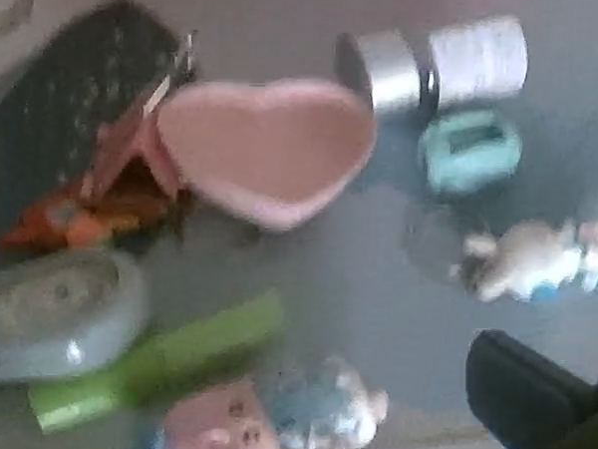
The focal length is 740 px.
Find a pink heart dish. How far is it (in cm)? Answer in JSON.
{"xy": [274, 151], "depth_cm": 24.2}
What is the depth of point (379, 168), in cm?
26.7
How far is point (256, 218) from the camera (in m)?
0.232
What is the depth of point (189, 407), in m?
0.181
